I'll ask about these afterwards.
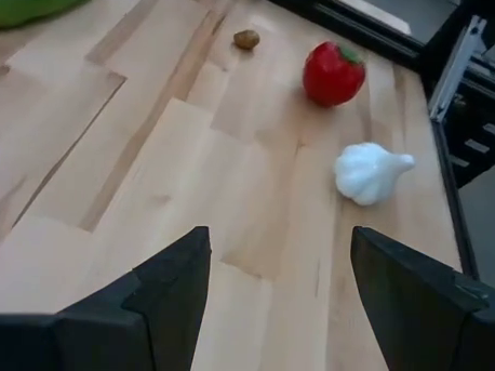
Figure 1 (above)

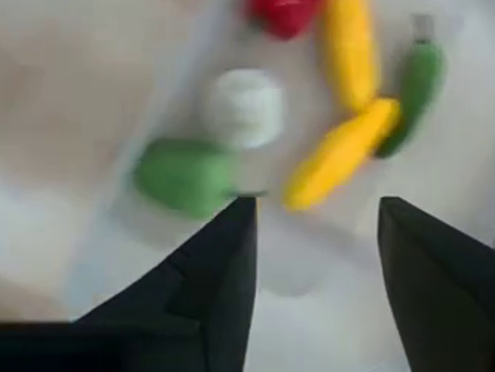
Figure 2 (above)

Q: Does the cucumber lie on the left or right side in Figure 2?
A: right
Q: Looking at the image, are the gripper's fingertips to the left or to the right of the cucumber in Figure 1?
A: right
